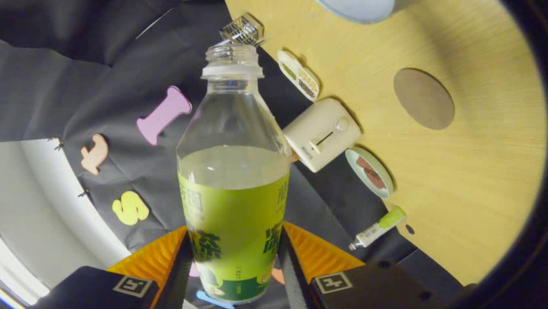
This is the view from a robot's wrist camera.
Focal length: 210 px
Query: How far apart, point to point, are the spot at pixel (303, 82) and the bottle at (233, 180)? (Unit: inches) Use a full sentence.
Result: The spot at pixel (303, 82) and the bottle at (233, 180) sit about 25.2in from each other.
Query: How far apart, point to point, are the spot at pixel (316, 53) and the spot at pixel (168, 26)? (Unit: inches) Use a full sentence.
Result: The spot at pixel (316, 53) and the spot at pixel (168, 26) sit about 30.5in from each other.
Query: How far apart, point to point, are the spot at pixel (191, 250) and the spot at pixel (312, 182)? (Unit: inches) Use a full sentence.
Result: The spot at pixel (191, 250) and the spot at pixel (312, 182) sit about 29.3in from each other.
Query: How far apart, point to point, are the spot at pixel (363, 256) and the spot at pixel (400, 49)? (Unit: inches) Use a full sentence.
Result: The spot at pixel (363, 256) and the spot at pixel (400, 49) sit about 39.1in from each other.
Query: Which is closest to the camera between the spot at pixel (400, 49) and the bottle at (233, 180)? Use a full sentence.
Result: Of the spot at pixel (400, 49) and the bottle at (233, 180), the one in front from the camera's view is the bottle at (233, 180).
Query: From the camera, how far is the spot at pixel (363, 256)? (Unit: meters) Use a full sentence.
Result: Seen from the camera, the spot at pixel (363, 256) lies at a depth of 0.845m.
